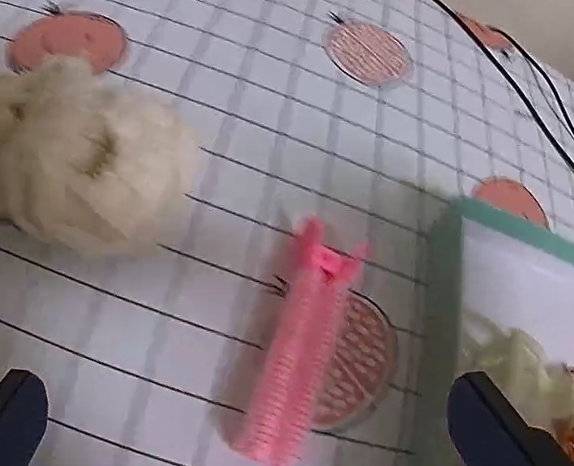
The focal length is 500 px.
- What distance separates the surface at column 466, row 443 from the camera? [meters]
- 0.100 meters.
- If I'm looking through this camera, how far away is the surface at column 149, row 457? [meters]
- Estimated at 0.174 meters.
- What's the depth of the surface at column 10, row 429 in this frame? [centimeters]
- Its depth is about 8.2 centimeters.
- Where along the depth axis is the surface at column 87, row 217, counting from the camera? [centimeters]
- Looks like 18.9 centimeters.
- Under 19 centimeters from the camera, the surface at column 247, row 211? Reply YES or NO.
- NO
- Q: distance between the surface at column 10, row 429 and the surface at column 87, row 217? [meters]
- Straight line: 0.119 meters.
